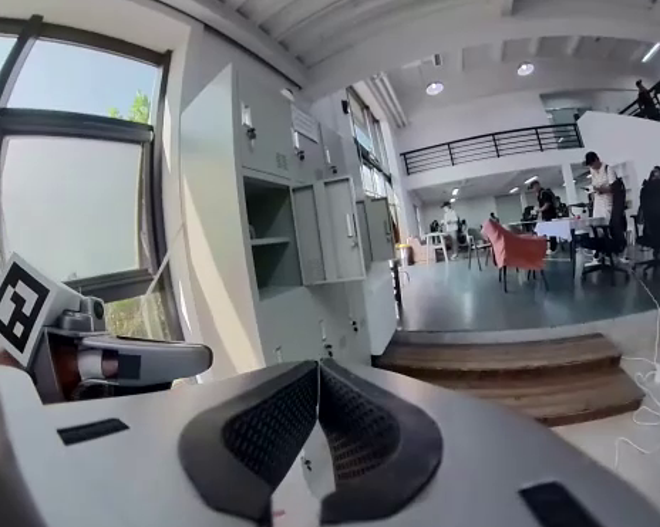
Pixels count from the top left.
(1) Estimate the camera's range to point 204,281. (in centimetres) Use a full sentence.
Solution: From where the picture was taken, point 204,281 is about 77.9 cm away.
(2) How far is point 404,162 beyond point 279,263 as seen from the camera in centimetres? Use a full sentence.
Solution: Point 404,162 sits deeper in the scene than point 279,263, by 504.0 cm.
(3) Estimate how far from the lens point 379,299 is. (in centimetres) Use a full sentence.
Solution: From where the picture was taken, point 379,299 is about 148.8 cm away.
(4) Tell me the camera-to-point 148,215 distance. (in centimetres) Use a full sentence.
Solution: The distance between the lens and point 148,215 is 89.0 cm.
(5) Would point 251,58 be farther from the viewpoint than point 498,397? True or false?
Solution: True
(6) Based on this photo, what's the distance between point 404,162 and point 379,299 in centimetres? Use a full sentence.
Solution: In the real scene, point 404,162 and point 379,299 are separated by 591.8 cm, point to point.
